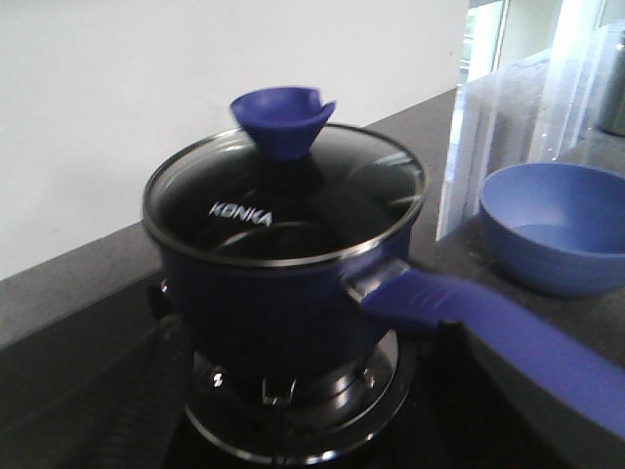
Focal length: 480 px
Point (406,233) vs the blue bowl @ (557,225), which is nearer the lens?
Point (406,233)
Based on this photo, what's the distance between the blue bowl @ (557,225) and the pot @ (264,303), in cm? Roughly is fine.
35 centimeters
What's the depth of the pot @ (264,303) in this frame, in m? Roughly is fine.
0.24 meters
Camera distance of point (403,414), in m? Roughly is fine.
0.32 meters
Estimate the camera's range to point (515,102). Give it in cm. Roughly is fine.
79 centimeters
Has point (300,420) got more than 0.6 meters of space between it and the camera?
No
